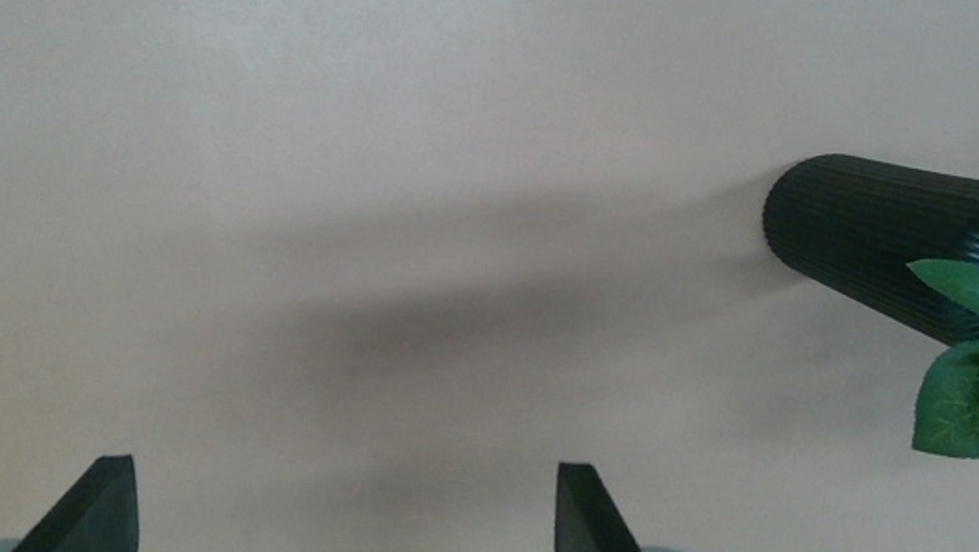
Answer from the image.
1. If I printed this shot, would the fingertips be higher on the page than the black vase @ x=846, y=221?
no
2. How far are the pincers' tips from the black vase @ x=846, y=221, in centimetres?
40.2 centimetres
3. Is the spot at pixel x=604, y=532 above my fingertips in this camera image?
no
